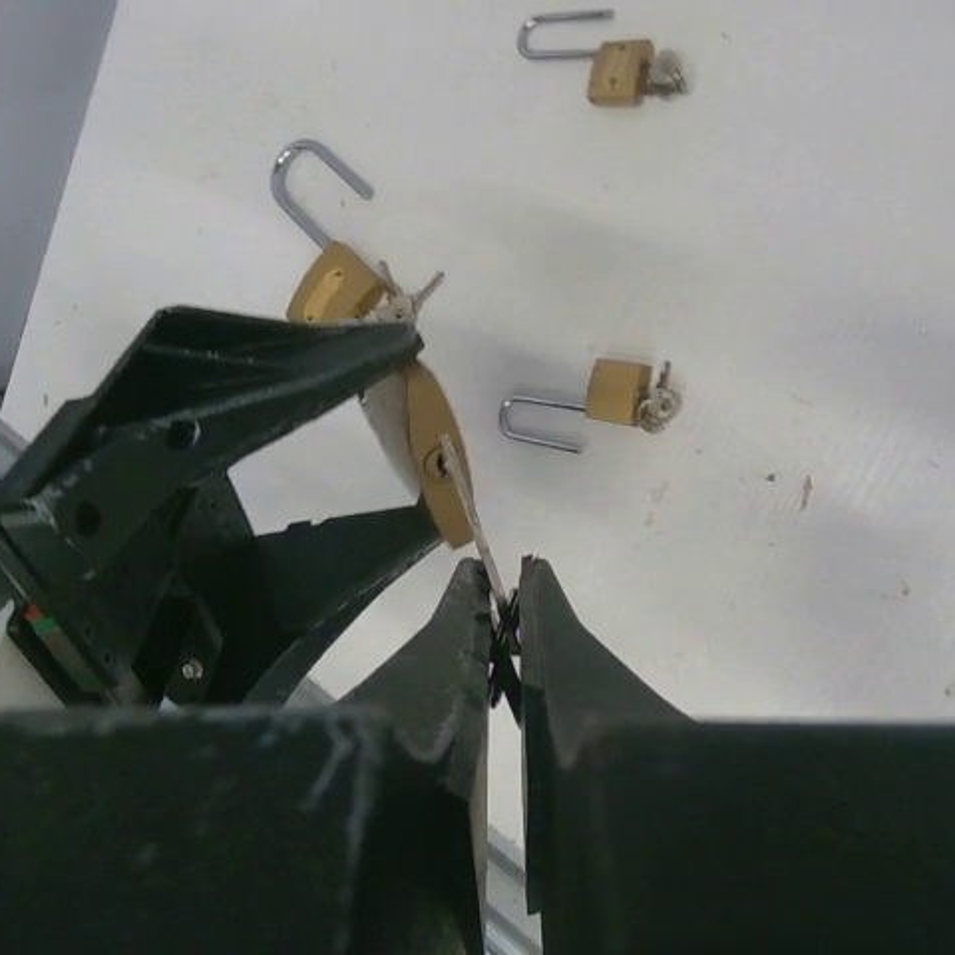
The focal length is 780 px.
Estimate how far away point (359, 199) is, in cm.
46.7
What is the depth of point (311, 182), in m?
0.486
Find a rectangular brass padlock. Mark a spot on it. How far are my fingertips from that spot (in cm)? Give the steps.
Where the fingertips would meet: pixel (508, 575), depth: about 14.9 cm
Rectangular brass padlock: pixel (621, 64), depth: about 37.3 cm
Ahead = object depth - fingertip depth = 37.3 - 14.9 = 22.4 cm
Right of the fingertips: about 5.3 cm
Down from the fingertips: about -22.1 cm
Total distance = sqrt(ahead^2 + right^2 + down^2) = sqrt(22.4^2 + 5.3^2 + (-22.1)^2) = 31.9 cm
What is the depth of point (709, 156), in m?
0.364
